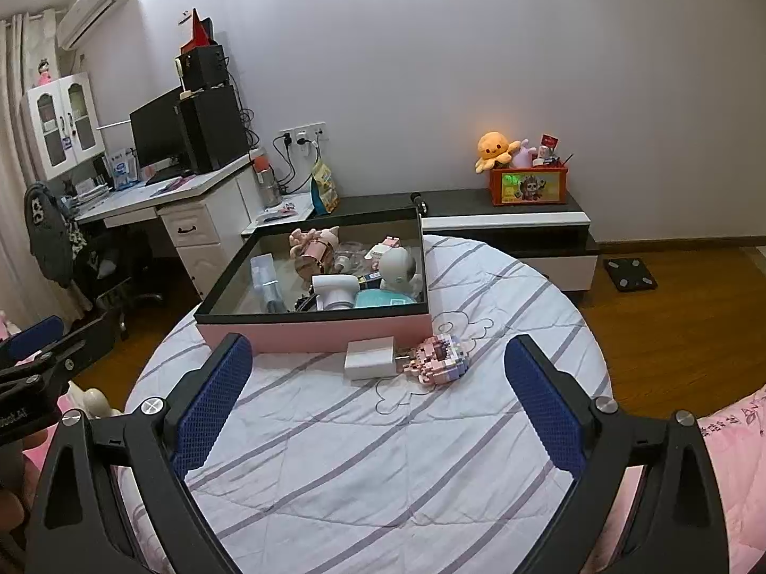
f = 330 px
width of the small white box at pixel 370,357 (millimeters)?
50
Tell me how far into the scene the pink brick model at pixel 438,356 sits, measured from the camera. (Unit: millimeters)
297
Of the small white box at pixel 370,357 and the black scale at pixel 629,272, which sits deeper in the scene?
black scale
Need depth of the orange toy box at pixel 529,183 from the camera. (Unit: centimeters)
120.5
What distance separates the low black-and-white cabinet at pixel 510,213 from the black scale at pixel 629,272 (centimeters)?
80.2
